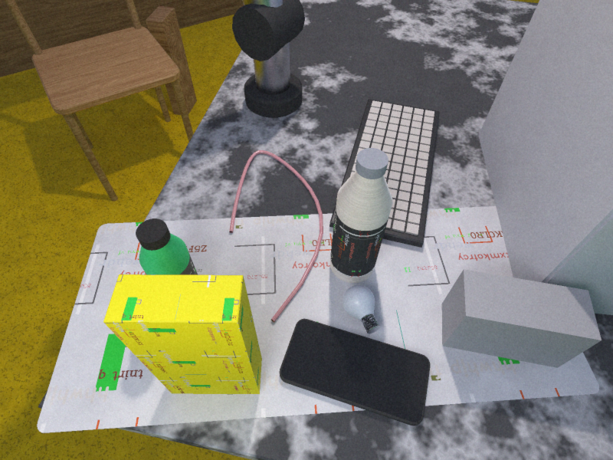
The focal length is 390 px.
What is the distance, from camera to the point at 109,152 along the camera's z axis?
1827 millimetres

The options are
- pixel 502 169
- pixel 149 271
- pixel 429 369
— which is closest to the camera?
pixel 149 271

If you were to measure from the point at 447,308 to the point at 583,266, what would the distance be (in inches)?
5.72

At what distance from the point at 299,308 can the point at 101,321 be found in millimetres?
237

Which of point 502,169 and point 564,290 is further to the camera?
point 502,169

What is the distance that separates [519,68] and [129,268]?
599 millimetres

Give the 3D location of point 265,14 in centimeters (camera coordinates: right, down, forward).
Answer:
(-6.0, -31.2, 57.3)

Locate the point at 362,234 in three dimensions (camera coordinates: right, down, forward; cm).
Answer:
(6.1, 0.5, 42.4)

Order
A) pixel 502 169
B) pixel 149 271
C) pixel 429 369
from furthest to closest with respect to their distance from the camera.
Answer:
1. pixel 502 169
2. pixel 429 369
3. pixel 149 271

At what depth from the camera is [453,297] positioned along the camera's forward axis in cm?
44.7

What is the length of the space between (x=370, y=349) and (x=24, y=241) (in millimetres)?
1586

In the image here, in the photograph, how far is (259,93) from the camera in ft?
2.28

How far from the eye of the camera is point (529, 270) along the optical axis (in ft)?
1.56

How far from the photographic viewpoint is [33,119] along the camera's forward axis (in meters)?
1.97

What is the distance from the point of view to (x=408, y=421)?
40.3 cm

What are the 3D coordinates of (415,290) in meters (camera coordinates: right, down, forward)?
(0.139, 0.077, 0.503)

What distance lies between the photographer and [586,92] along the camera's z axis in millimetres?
398

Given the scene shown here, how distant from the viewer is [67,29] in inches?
86.81

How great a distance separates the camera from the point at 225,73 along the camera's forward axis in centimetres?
223.6

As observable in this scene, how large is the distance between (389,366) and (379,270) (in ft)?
0.42

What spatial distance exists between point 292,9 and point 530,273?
1.660 ft

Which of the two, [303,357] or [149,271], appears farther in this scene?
[303,357]
